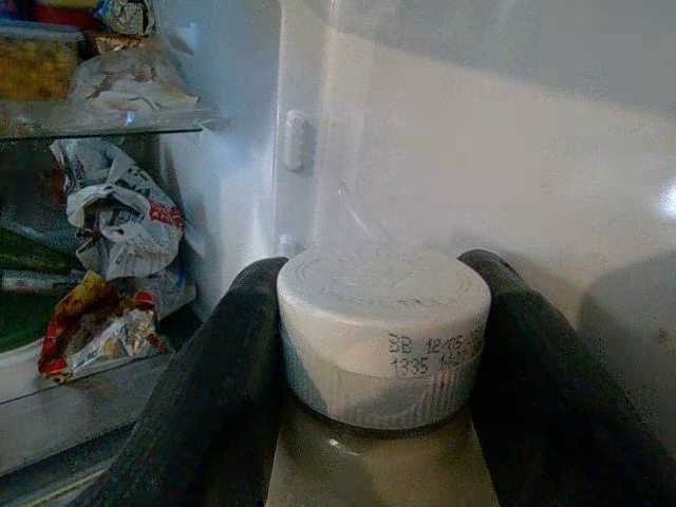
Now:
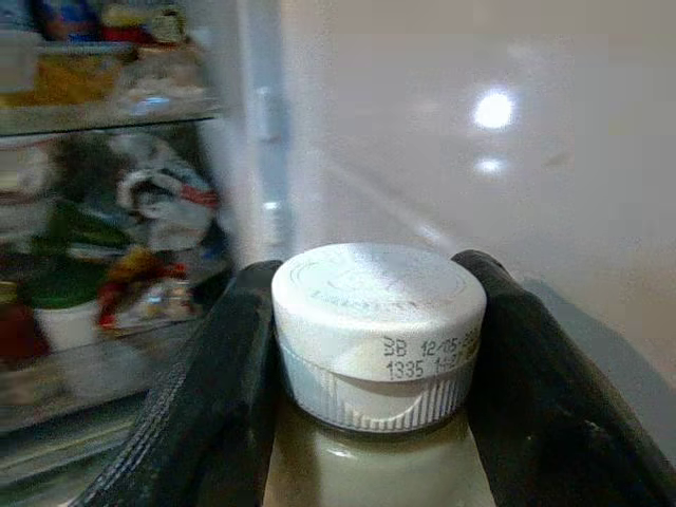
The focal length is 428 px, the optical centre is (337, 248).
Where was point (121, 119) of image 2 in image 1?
[95, 128]
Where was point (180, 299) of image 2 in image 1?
[143, 332]
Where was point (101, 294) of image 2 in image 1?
[47, 331]
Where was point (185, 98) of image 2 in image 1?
[173, 108]
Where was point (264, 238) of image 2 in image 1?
hidden
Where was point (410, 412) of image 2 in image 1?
moved
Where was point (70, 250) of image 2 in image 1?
[2, 280]
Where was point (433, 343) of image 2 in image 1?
moved
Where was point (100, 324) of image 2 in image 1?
[42, 370]
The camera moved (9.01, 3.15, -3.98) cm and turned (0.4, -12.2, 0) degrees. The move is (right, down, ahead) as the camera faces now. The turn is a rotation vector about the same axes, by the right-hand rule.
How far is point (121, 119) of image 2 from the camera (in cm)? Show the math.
Match in image 1: (95, 128)
Lens distortion: small
With the camera's turn undone = (95, 128) rotated by (-0.4, 12.2, 0) degrees = (204, 142)
Disparity in x = 204 − 121 = 83 px
Pixels from centre = 204 − 337 = -133 px
Depth = (focal length × move right − pixels from centre × move ahead) ÷ disparity = (428 × 9.01 − (-133) × (-3.98)) ÷ 83 = (3856.28 − 529.34) ÷ 83 = 3326.94 ÷ 83 = 40.1 cm
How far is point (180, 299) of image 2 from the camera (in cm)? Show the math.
Match in image 1: (143, 332)
Lens distortion: small
With the camera's turn undone = (143, 332) rotated by (-0.4, 12.2, 0) degrees = (244, 329)
Disparity in x = 244 − 180 = 64 px
Pixels from centre = 244 − 337 = -93 px
Depth = (focal length × move right − pixels from centre × move ahead) ÷ disparity = (428 × 9.01 − (-93) × (-3.98)) ÷ 64 = (3856.28 − 370.14) ÷ 64 = 3486.14 ÷ 64 = 54.5 cm
